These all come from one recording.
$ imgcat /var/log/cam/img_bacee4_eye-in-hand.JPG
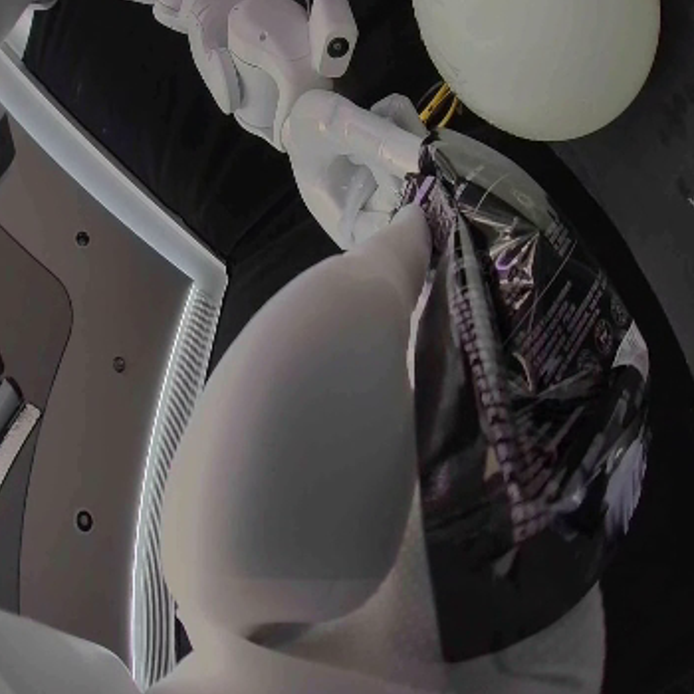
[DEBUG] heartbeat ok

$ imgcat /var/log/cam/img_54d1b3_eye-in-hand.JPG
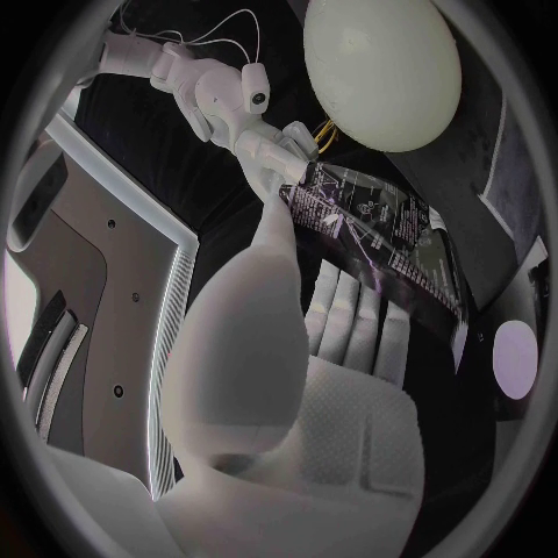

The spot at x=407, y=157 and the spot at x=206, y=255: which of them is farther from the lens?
spot at x=206, y=255

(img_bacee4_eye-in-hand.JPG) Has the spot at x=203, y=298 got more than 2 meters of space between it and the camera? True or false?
False.

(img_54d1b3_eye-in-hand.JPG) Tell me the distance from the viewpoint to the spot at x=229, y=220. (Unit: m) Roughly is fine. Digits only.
1.3

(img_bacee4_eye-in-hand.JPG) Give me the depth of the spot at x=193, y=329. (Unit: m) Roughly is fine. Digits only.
1.4

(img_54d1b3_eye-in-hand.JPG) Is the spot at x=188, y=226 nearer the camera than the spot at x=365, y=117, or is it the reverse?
spot at x=365, y=117

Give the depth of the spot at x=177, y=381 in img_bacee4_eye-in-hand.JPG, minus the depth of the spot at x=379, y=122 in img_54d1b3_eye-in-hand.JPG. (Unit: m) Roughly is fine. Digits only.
1.2

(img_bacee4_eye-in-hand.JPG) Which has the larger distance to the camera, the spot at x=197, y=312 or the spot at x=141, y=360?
spot at x=197, y=312

